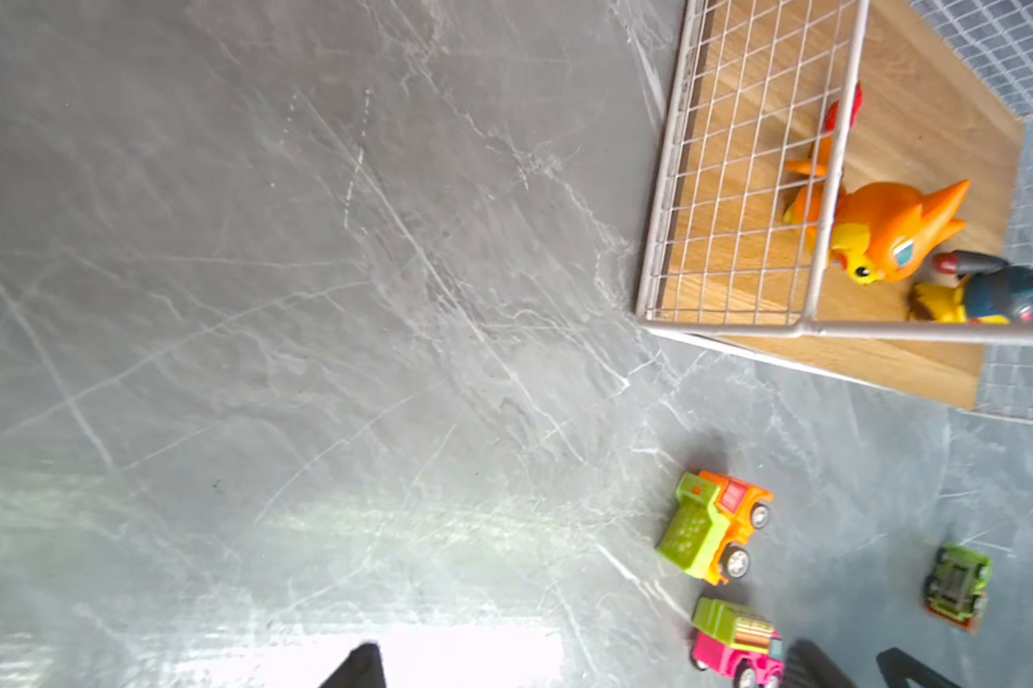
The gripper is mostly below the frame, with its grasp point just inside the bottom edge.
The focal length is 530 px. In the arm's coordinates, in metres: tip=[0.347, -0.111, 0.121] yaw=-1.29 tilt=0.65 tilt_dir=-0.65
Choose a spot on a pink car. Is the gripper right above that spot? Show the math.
Pink car: at (740, 647)
Going straight down, the gripper lands at: (420, 500)
Gap right in the image ≈ 0.138 m
Gap up in the image ≈ -0.084 m
Image right, in the arm's axes = (cos(yaw), sin(yaw)) = (cos(-1.29), sin(-1.29)) = (0.277, -0.961)
Image up, in the arm's axes = (-sin(yaw), cos(yaw)) = (0.961, 0.277)
Move = gap right · image right + gap up · image up = 0.138 · (0.277, -0.961) + (-0.084) · (0.961, 0.277) = (-0.042, -0.156) m
Target = tip + move = (0.347, -0.111) + (-0.042, -0.156) = (0.305, -0.267) m
Distance to move = √((-0.042)² + (-0.156)²) = 0.162 m
Lined up (within 0.02 m)? 0.162 ≥ 0.02, so no
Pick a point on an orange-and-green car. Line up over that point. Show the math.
Orange-and-green car: at (724, 506)
Going straight down, the gripper lands at: (420, 500)
Gap right in the image ≈ 0.125 m
Gap up in the image ≈ -0.017 m
Image right, in the arm's axes = (cos(yaw), sin(yaw)) = (cos(-1.29), sin(-1.29)) = (0.277, -0.961)
Image up, in the arm's axes = (-sin(yaw), cos(yaw)) = (0.961, 0.277)
Move = gap right · image right + gap up · image up = 0.125 · (0.277, -0.961) + (-0.017) · (0.961, 0.277) = (0.018, -0.125) m
Target = tip + move = (0.347, -0.111) + (0.018, -0.125) = (0.365, -0.236) m
Distance to move = √(0.018² + (-0.125)²) = 0.126 m
Already lined up (within 0.02 m)? 0.126 ≥ 0.02, so no
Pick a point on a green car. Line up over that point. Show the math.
Green car: at (965, 569)
Going straight down, the gripper lands at: (420, 500)
Gap right in the image ≈ 0.377 m
Gap up in the image ≈ -0.108 m
Image right, in the arm's axes = (cos(yaw), sin(yaw)) = (cos(-1.29), sin(-1.29)) = (0.277, -0.961)
Image up, in the arm's axes = (-sin(yaw), cos(yaw)) = (0.961, 0.277)
Move = gap right · image right + gap up · image up = 0.377 · (0.277, -0.961) + (-0.108) · (0.961, 0.277) = (0.001, -0.392) m
Target = tip + move = (0.347, -0.111) + (0.001, -0.392) = (0.348, -0.503) m
Distance to move = √(0.001² + (-0.392)²) = 0.392 m
Already lined up (within 0.02 m)? 0.392 ≥ 0.02, so no
